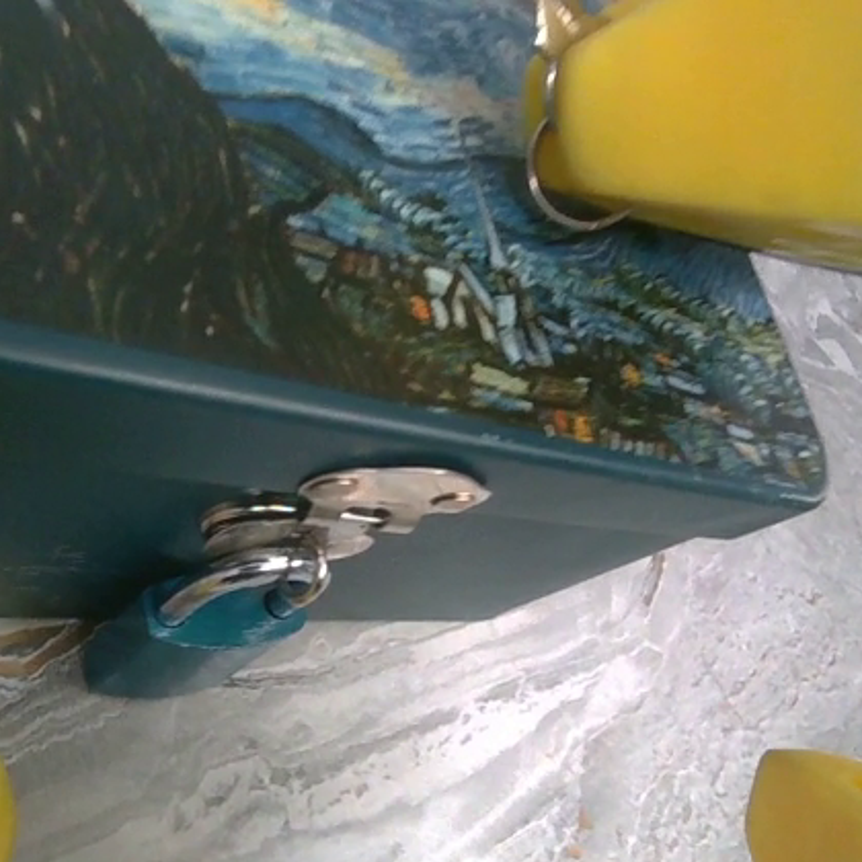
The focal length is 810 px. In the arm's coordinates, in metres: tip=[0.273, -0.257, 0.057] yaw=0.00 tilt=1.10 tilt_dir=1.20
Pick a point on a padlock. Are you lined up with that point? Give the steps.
Padlock: pixel (183, 633)
Spot straight below the gripper: (214, 838)
Offset right in the picture ≈ -0.019 m
Offset up in the picture ≈ 0.021 m
Picture right, in the arm's axes = (cos(yaw), sin(yaw)) = (cos(0.00), sin(0.00)) = (1.000, 0.000)
Picture up, in the arm's axes = (-sin(yaw), cos(yaw)) = (0.000, 1.000)
Move = offset right * picture right + offset up * picture up = -0.019 * (1.000, 0.000) + 0.021 * (0.000, 1.000) = (-0.019, 0.021) m
New position = tip + move = (0.273, -0.257) + (-0.019, 0.021) = (0.254, -0.236) m
Length of the move = sqrt((-0.019)^2 + 0.021^2) = 0.028 m
Lined up (within 0.02 m)? 0.028 >= 0.02, so no
